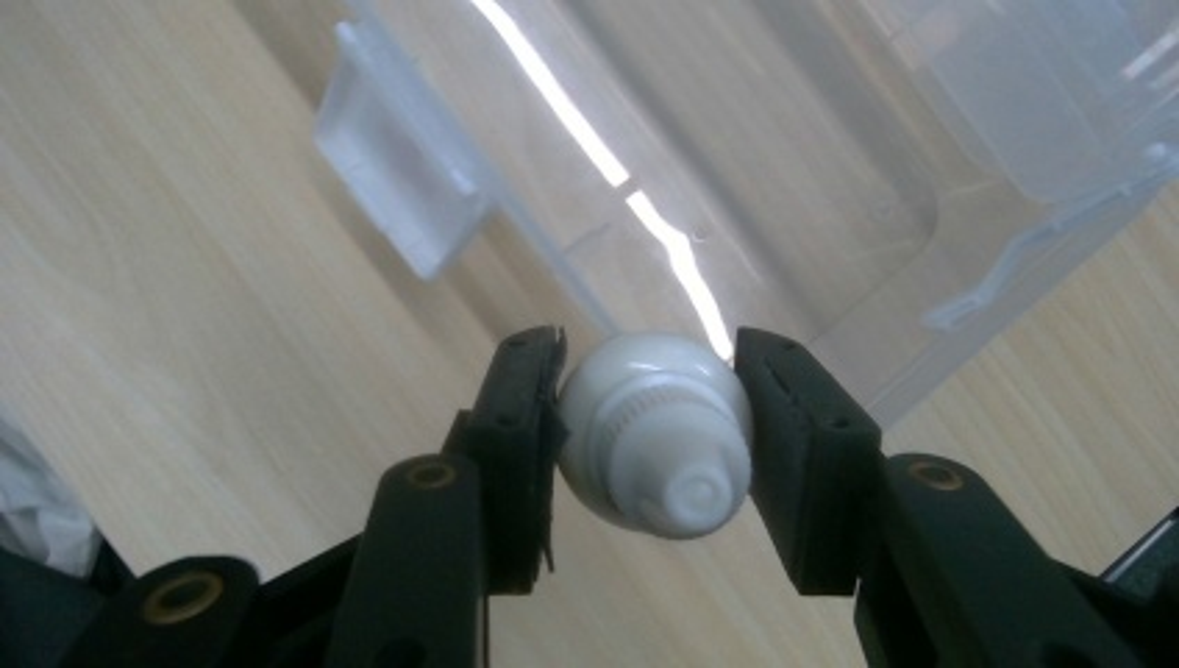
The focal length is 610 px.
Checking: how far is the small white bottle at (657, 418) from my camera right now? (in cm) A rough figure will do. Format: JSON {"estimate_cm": 8}
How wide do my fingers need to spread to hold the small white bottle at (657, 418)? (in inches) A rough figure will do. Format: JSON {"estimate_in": 1}
